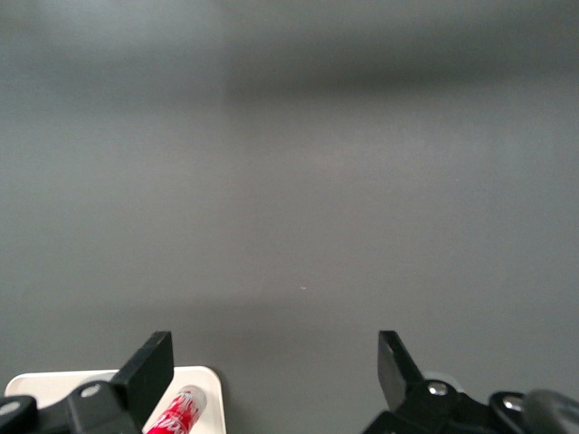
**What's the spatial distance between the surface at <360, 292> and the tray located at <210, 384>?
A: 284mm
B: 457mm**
A

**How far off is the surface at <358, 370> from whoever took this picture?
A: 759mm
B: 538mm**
B

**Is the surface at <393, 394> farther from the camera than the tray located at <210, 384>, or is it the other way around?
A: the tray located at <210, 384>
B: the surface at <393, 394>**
A

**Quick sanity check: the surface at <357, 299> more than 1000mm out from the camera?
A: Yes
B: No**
B

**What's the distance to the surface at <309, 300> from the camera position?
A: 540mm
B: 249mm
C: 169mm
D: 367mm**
A

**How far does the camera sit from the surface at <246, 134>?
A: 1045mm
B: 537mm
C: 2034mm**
B

